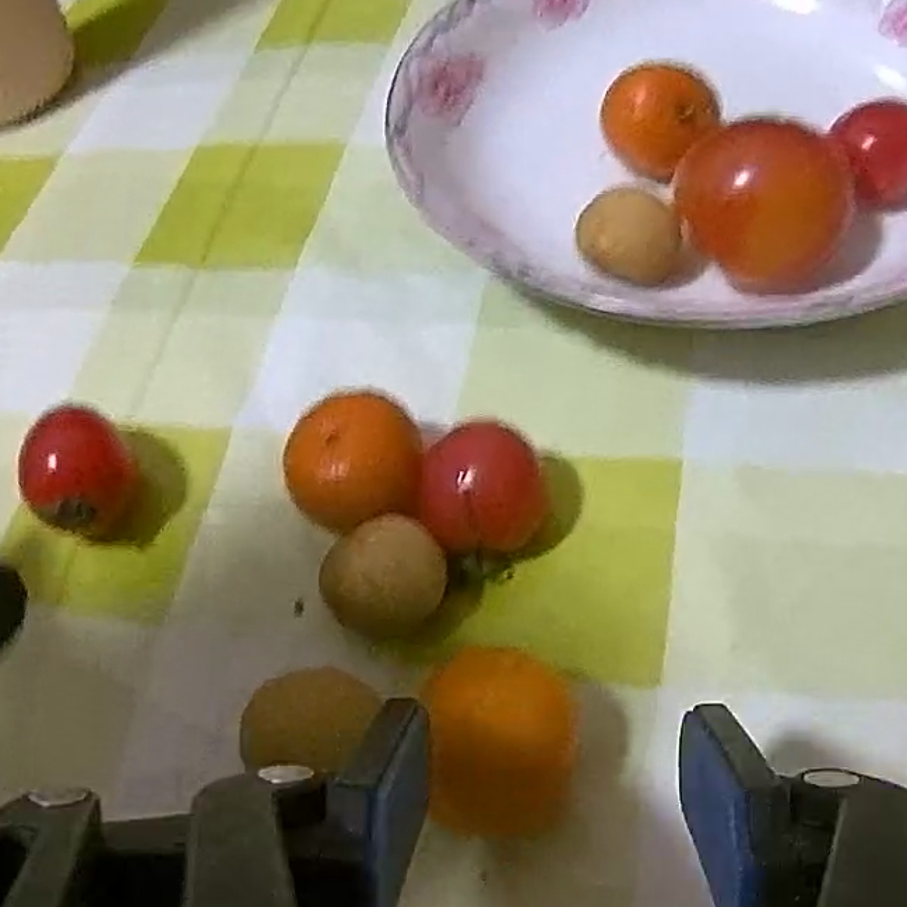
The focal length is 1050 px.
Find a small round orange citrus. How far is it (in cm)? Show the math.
Location: (499, 710)
Opposite edges: (496, 649), (506, 836)
Span in pixels = sqrt((506 - 496)**2 + (836 - 649)**2) = 187 px
Physical span ~ 3.4 cm
Depth = focal length * physical span / span in pixels = 1050 * 3.4 / 187 = 19.1 cm
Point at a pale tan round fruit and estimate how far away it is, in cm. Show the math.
Location: (383, 577)
Opposite edges: (334, 615), (436, 544)
Span in pixels = sqrt((436 - 334)**2 + (615 - 544)**2) = 124 px
Physical span ~ 2.5 cm
Depth = focal length * physical span / span in pixels = 1050 * 2.5 / 124 = 21.2 cm
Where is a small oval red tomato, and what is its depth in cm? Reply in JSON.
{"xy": [80, 477], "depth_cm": 21.9}
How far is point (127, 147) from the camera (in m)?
0.323
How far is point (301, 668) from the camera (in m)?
0.214
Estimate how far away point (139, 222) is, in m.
0.299
